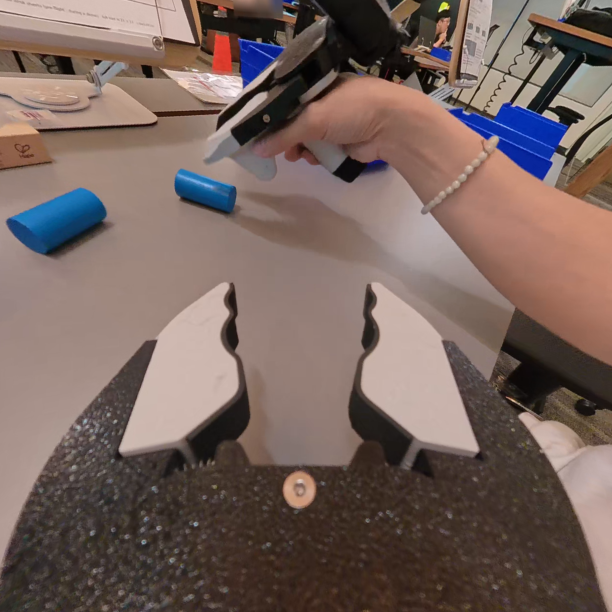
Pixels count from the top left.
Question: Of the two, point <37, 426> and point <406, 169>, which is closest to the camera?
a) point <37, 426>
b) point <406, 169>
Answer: a

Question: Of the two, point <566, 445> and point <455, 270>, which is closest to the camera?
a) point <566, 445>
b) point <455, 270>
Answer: a

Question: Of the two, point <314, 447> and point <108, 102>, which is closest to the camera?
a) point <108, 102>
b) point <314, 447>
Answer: b

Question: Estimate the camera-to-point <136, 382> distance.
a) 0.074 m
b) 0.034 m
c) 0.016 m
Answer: a

